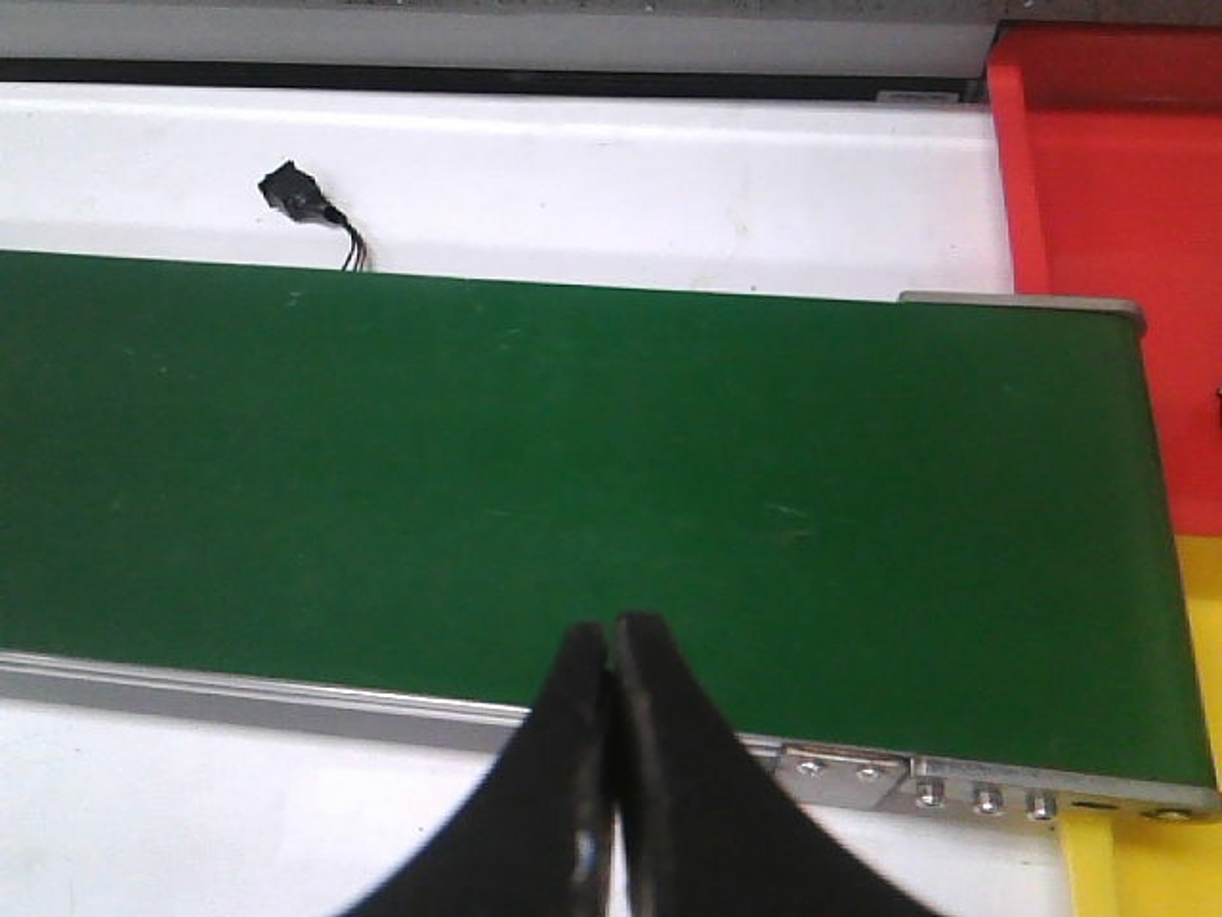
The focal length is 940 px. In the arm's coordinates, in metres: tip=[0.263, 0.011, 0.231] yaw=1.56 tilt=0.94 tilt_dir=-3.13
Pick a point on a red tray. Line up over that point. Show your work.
Red tray: at (1104, 113)
Spot straight below the gripper: (647, 882)
Error right in the picture ~ 0.222 m
Error up in the picture ~ 0.324 m
Picture right, in the arm's axes = (cos(yaw), sin(yaw)) = (cos(1.56), sin(1.56)) = (0.011, 1.000)
Picture up, in the arm's axes = (-sin(yaw), cos(yaw)) = (-1.000, 0.011)
Move = error right * picture right + error up * picture up = 0.222 * (0.011, 1.000) + 0.324 * (-1.000, 0.011) = (-0.322, 0.226) m
Goal = tip + move = (0.263, 0.011) + (-0.322, 0.226) = (-0.059, 0.237) m
Length of the move = sqrt((-0.322)**2 + 0.226**2) = 0.393 m
Already lined up (within 0.02 m)? 0.393 >= 0.02, so no
